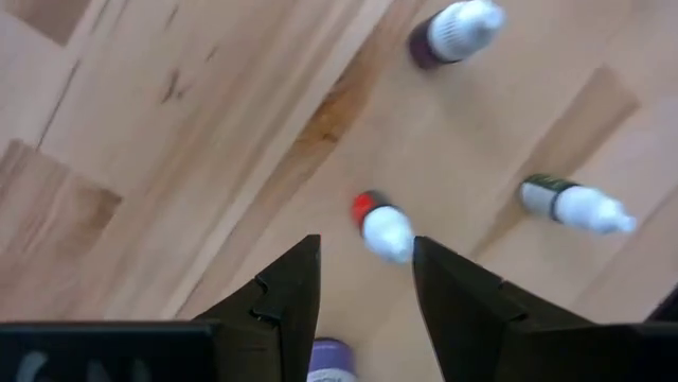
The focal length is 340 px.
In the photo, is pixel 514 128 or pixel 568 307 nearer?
pixel 514 128

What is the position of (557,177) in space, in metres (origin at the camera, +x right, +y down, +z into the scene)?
(0.107, -0.008, 0.168)

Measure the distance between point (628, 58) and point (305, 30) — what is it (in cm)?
14.9

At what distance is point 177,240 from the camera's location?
14.7 centimetres

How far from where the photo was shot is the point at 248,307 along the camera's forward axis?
6.1cm

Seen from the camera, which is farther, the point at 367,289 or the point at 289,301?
the point at 367,289

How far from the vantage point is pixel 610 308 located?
0.644 feet

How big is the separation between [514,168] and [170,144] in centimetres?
15.3

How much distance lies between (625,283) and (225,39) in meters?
0.242

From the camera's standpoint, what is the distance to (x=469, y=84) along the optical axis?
14.9cm

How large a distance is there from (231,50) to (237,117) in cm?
2.5

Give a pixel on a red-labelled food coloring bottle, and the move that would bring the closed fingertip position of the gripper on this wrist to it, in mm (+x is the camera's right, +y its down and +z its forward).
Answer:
(381, 226), offset (4, -8, 12)

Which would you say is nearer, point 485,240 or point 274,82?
point 274,82

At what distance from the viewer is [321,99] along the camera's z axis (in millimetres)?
141

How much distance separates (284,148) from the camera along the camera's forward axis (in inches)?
5.67

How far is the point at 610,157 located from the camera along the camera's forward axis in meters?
0.170

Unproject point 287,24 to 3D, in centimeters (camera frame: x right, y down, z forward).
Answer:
(-2.1, -6.5, 13.2)

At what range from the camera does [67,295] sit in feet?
0.479
